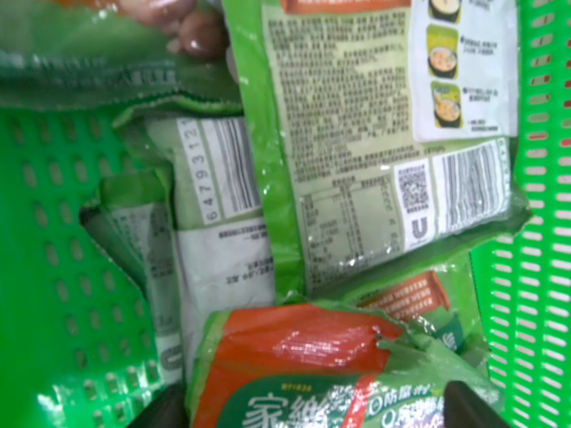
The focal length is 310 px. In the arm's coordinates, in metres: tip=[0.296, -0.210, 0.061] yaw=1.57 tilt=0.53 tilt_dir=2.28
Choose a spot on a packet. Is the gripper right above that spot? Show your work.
Packet: at (317, 390)
Spot straight below the gripper: (316, 399)
Offset right in the image ≈ -0.003 m
Offset up in the image ≈ 0.008 m
Image right, in the arm's axes = (cos(yaw), sin(yaw)) = (cos(1.57), sin(1.57)) = (0.001, 1.000)
Image up, in the arm's axes = (-sin(yaw), cos(yaw)) = (-1.000, 0.001)
Move = offset right × image right + offset up × image up = -0.003 × (0.001, 1.000) + 0.008 × (-1.000, 0.001) = (-0.008, -0.003) m
Target = tip + move = (0.296, -0.210) + (-0.008, -0.003) = (0.288, -0.213) m
Length of the move = √((-0.008)² + (-0.003)²) = 0.009 m
Lined up (within 0.02 m)? 0.009 < 0.02, so yes
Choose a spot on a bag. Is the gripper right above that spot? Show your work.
Bag: at (35, 34)
Spot straight below the gripper: (316, 399)
Offset right in the image ≈ -0.065 m
Offset up in the image ≈ 0.096 m
Image right, in the arm's axes = (cos(yaw), sin(yaw)) = (cos(1.57), sin(1.57)) = (0.001, 1.000)
Image up, in the arm's axes = (-sin(yaw), cos(yaw)) = (-1.000, 0.001)
Move = offset right × image right + offset up × image up = -0.065 × (0.001, 1.000) + 0.096 × (-1.000, 0.001) = (-0.096, -0.065) m
Target = tip + move = (0.296, -0.210) + (-0.096, -0.065) = (0.200, -0.275) m
Length of the move = √((-0.096)² + (-0.065)²) = 0.116 m
Lined up (within 0.02 m)? 0.116 ≥ 0.02, so no
